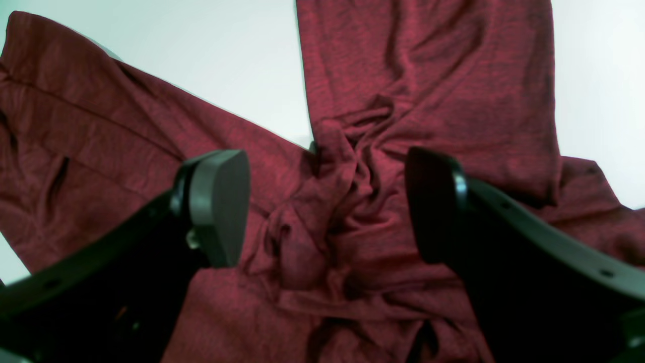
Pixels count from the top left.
Question: So how far is the surface at 13,205 from the surface at 163,106? [inches] A rough figure will do.
Answer: Close to 7 inches.

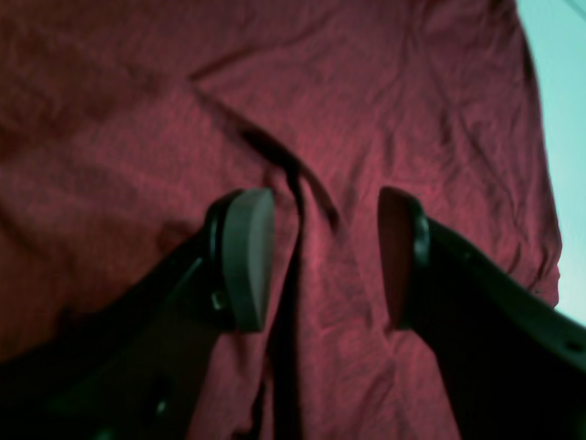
Question: So how far is the surface at 546,42 from the surface at 40,114? [inches] A rough figure will do.
Answer: Close to 15 inches.

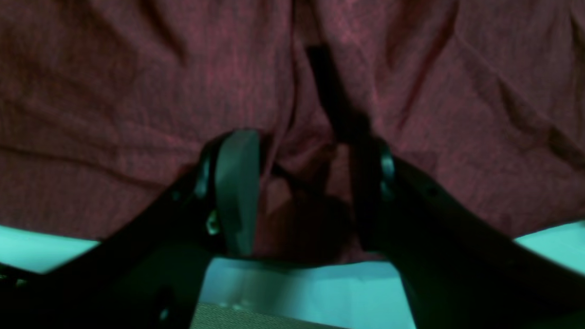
Question: So how far is the surface at 448,309 from the surface at 178,159? [inches] A rough figure will do.
Answer: Close to 4 inches.

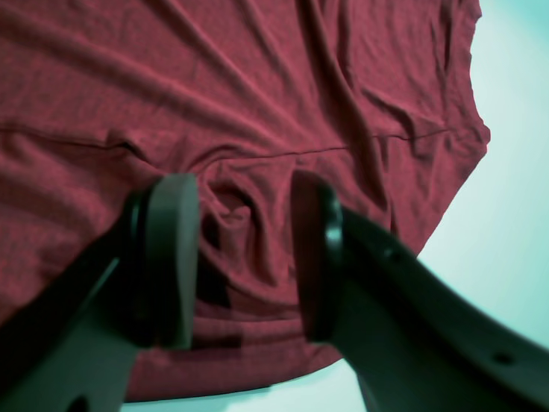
Question: So how far is the surface at 160,339 from the surface at 406,242? [inches] A rough figure will do.
Answer: Close to 10 inches.

